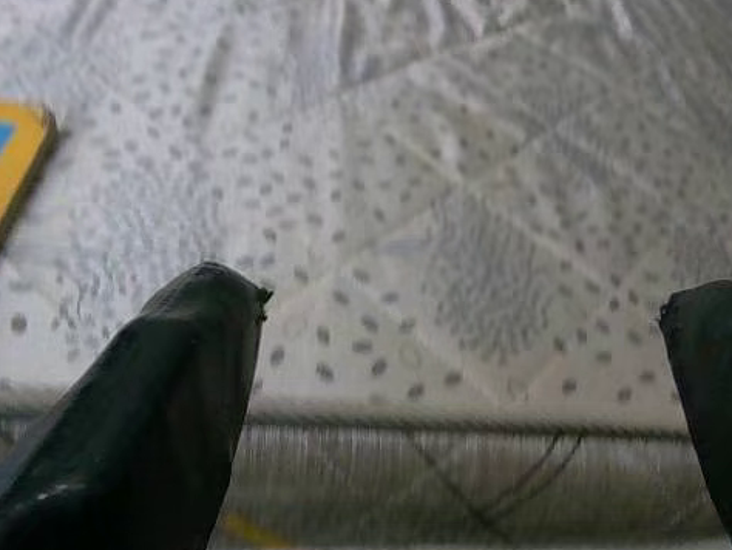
What's the 3D distance pixel <111, 133> to pixel <67, 408>? Tell me briefly.
Pixel <67, 408> lies at a distance from pixel <111, 133> of about 28.1 centimeters.
Where along the depth axis is pixel <565, 488>, counting from the camera? Tell me briefly.
Pixel <565, 488> appears at a camera distance of 25.6 centimeters.
Is distance camera to pixel <119, 292> smaller than 20 centimeters?
nope
